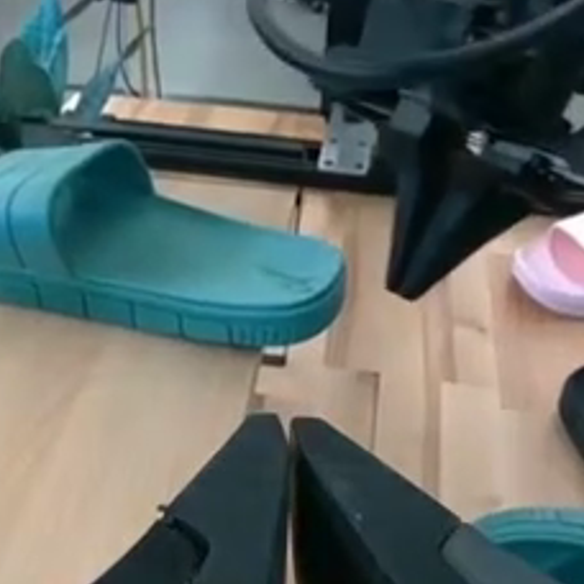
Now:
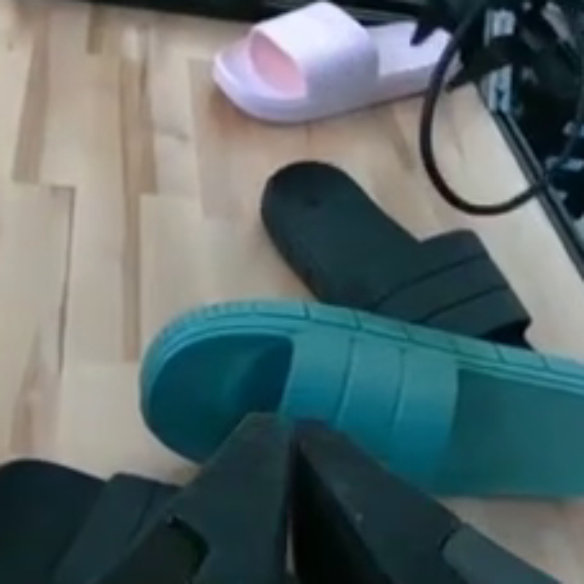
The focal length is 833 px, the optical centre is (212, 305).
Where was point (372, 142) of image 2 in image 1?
out of view
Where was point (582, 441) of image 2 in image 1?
out of view
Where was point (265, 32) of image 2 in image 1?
[565, 229]
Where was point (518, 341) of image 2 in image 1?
out of view
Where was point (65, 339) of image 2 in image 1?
hidden
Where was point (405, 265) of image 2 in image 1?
out of view
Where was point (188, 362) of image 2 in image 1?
hidden
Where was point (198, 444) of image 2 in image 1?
out of view
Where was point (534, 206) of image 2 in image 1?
out of view
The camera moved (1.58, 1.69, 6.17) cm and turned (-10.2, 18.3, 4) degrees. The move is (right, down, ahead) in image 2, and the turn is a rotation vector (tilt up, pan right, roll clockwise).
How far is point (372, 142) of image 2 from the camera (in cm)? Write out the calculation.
In image 1: out of view, so can't triangulate
Estimated depth ≈ 66.8 cm
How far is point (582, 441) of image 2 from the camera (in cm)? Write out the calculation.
In image 1: out of view, so can't triangulate
Estimated depth ≈ 39.3 cm
